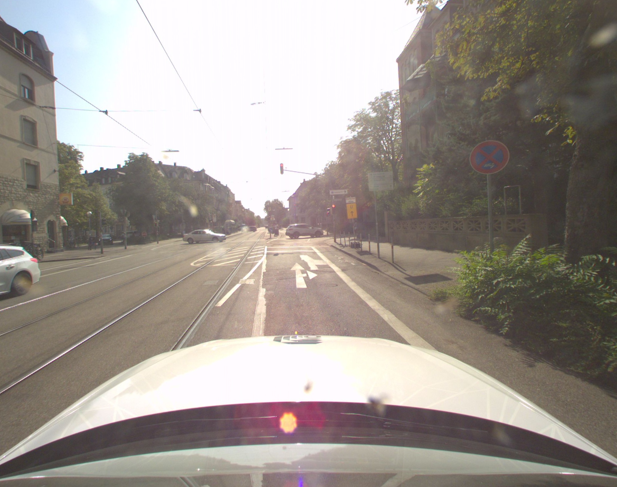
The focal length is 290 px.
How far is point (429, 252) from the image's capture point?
12363mm

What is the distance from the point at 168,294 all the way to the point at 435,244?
11.7m

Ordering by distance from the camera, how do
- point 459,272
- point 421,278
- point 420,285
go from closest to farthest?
1. point 459,272
2. point 420,285
3. point 421,278

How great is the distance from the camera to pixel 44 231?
22844 millimetres

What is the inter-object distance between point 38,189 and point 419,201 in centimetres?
2840

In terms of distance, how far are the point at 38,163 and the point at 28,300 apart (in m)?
23.1

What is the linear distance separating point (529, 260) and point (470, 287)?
3.44 feet

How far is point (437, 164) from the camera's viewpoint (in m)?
10.3

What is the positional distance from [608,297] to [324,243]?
20198 mm

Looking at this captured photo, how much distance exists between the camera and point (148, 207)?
148ft

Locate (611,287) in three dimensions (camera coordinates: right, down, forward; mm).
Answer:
(3403, 478, 3512)

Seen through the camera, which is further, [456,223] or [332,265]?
[456,223]

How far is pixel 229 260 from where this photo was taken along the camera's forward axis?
43.5 feet

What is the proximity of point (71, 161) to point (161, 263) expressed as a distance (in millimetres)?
36579

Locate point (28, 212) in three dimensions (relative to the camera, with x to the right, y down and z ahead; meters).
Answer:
(-21.62, -2.35, 21.23)

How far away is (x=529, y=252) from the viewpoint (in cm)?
441

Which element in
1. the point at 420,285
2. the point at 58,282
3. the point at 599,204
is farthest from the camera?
the point at 58,282

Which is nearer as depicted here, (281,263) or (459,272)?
(459,272)

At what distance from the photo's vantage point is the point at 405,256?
1188cm

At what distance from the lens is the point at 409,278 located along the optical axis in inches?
328

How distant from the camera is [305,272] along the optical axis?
963 cm

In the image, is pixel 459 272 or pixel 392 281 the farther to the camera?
pixel 392 281

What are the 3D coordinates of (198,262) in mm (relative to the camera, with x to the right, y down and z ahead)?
(-4977, 837, 12962)
